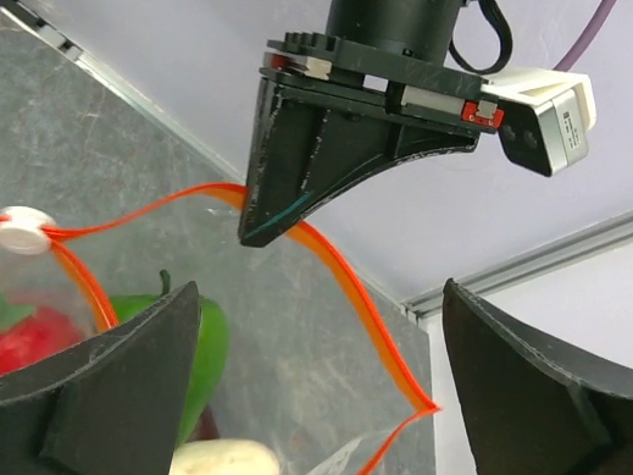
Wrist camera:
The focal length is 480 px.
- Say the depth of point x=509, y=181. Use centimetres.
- The camera is 63.4cm from point x=509, y=181.
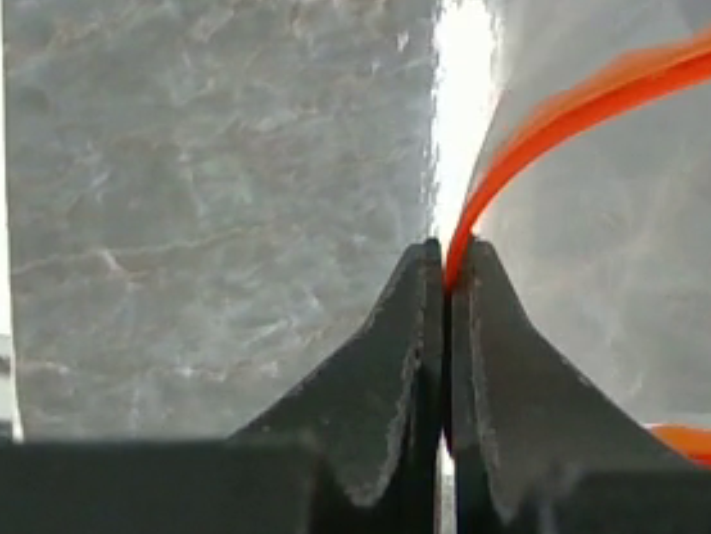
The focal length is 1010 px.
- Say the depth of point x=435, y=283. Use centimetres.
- The camera is 12.6cm from point x=435, y=283.
